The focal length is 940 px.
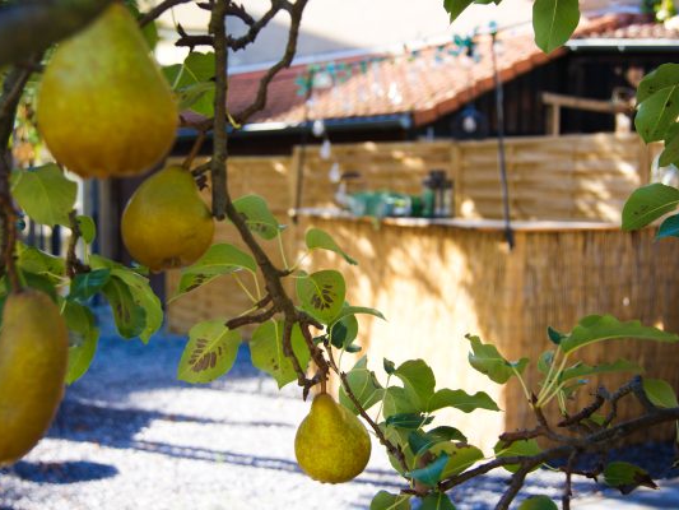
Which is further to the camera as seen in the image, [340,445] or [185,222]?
[340,445]

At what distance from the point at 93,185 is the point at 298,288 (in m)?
11.7

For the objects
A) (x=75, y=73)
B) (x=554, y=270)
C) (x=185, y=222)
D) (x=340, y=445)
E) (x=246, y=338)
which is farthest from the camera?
(x=246, y=338)

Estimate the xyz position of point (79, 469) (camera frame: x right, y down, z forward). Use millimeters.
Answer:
(-1520, 1256, 5531)

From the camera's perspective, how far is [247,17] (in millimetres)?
975

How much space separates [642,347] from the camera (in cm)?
571

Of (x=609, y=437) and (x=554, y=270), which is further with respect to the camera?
(x=554, y=270)

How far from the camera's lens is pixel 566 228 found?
524cm

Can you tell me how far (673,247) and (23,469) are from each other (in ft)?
13.3

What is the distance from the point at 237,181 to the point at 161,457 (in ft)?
14.7

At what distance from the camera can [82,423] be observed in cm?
666

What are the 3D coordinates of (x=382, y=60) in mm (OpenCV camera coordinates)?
(540, -2419, 11737)

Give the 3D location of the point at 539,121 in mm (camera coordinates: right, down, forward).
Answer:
(2350, -1564, 11055)

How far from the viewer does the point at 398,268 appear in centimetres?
606

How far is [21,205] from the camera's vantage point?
839 mm

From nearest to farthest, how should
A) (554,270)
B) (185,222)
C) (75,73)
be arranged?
(75,73) < (185,222) < (554,270)

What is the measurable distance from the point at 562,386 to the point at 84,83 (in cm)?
84

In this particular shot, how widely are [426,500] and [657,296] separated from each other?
505 cm

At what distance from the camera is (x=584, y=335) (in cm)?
107

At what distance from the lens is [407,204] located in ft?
21.5

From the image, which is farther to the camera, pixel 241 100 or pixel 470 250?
pixel 241 100

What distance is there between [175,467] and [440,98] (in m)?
5.14

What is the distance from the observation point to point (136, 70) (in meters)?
0.52
